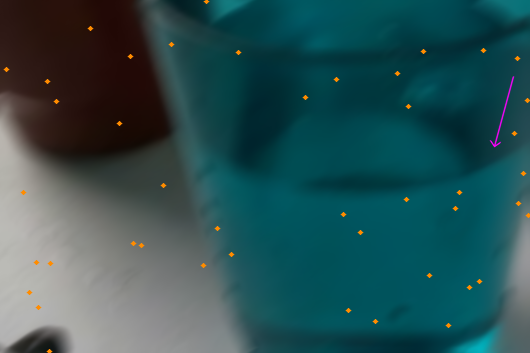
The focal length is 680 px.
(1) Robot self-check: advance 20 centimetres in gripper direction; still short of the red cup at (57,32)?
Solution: no
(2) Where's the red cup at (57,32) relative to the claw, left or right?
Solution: left
